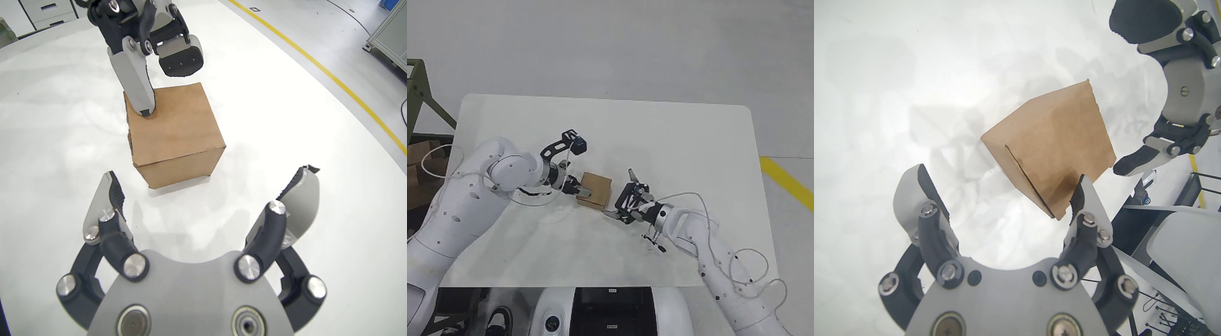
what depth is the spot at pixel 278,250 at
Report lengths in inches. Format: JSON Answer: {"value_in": 2.6}
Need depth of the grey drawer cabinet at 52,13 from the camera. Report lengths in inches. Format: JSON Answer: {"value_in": 44.1}
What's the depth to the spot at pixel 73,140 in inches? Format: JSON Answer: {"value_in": 8.7}
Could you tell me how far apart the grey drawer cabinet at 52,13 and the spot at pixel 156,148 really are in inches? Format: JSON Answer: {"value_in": 77.2}
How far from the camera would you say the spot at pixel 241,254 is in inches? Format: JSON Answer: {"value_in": 2.4}
